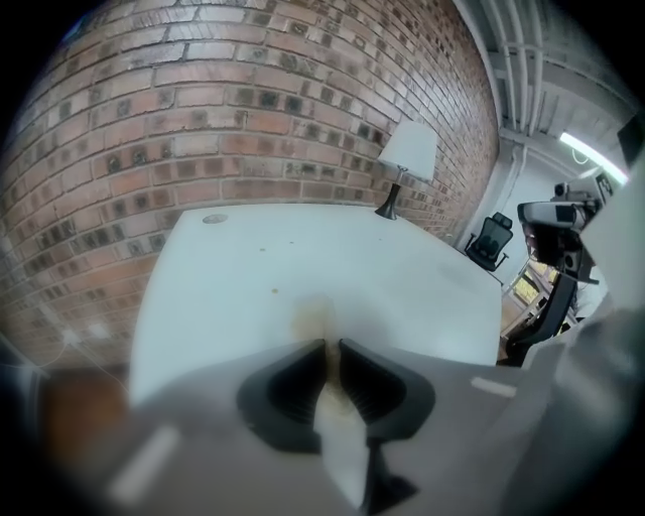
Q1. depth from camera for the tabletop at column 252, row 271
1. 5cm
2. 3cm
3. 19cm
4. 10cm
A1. 3

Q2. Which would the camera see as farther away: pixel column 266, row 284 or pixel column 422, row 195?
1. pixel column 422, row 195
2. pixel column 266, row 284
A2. 1

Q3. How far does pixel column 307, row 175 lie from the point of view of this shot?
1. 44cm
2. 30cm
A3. 1

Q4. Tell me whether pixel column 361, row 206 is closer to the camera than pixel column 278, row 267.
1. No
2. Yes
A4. 1

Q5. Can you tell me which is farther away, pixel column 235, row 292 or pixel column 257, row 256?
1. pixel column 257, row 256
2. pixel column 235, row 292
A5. 1

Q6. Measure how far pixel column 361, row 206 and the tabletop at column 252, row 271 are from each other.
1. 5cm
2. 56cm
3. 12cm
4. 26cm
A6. 2

